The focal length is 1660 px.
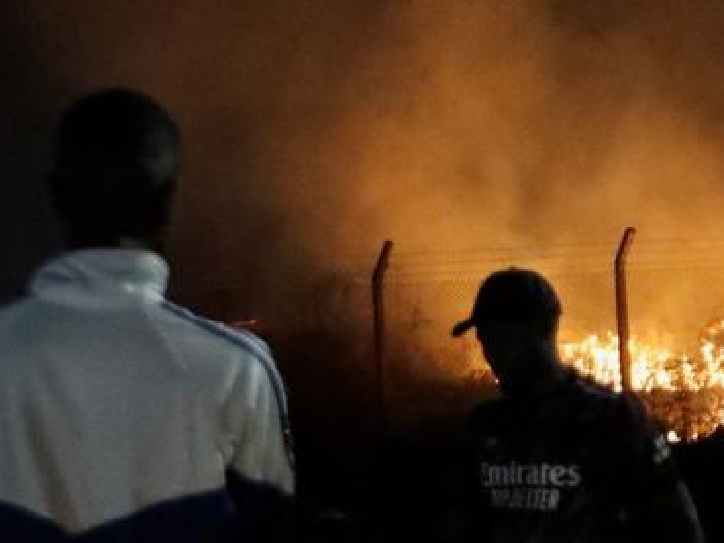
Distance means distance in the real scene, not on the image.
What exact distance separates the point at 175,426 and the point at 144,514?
0.13 meters

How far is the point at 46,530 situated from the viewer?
7.51ft

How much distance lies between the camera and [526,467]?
14.1ft

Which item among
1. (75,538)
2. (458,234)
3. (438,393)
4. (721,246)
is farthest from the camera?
(458,234)

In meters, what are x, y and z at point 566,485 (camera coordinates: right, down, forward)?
(0.53, 0.55, 4.24)

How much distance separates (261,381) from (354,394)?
39.1 ft

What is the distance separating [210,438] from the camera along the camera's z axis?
92.2 inches

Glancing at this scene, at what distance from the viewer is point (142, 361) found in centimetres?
233

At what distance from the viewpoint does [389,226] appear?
80.5 ft

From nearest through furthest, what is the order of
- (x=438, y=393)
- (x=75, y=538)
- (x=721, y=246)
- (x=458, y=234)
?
1. (x=75, y=538)
2. (x=438, y=393)
3. (x=721, y=246)
4. (x=458, y=234)

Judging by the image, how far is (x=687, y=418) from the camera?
1517 cm

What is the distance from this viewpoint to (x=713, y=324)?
18488 millimetres

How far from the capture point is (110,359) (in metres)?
2.33

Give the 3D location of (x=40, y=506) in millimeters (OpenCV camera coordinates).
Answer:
(-438, 322, 2290)

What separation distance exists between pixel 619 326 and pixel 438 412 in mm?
2694

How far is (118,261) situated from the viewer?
2.41 meters

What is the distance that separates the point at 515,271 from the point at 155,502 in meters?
2.37

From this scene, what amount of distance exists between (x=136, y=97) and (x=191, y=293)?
12.8 meters

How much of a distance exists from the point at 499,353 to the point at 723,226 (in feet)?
68.3

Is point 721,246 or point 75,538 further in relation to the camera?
point 721,246

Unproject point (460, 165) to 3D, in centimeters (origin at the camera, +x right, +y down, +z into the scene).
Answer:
(146, -157, 2466)

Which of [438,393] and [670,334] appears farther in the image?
[670,334]
